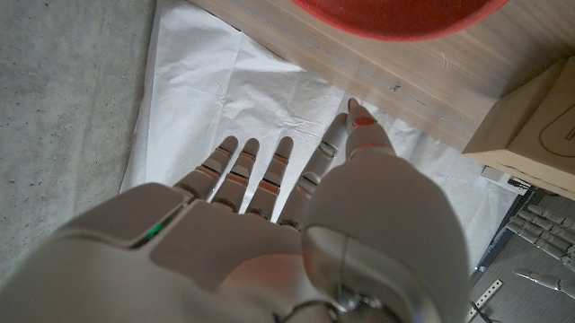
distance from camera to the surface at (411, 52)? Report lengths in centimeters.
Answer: Depth: 28.2 centimeters.
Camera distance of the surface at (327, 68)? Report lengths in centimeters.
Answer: 55.2 centimeters from the camera.
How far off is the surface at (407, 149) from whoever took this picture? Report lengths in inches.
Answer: Depth: 32.0 inches.
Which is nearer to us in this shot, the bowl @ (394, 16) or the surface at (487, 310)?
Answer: The bowl @ (394, 16) is closer to the camera.
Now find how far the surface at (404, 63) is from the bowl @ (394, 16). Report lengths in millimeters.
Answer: 199 millimeters
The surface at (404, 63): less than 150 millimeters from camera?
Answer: nope
